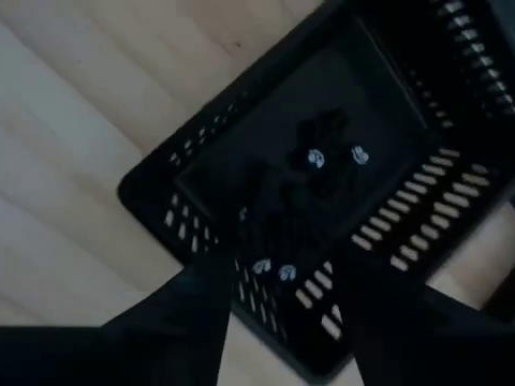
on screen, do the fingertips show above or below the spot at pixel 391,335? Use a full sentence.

The fingertips appear above the spot at pixel 391,335 in the image.

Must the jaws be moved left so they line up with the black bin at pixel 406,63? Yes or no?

no

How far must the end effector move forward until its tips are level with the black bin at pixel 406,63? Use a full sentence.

Moving straight along its axis, the tool tip reaches the level of the black bin at pixel 406,63 after 3.8 in.

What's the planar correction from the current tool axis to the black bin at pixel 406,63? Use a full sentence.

The in-plane displacement from the gripper axis to the black bin at pixel 406,63 amounts to 2.8 in right and 2.2 in up.

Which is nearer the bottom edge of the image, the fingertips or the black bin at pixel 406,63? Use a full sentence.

The fingertips are nearer the bottom of the image than the black bin at pixel 406,63.

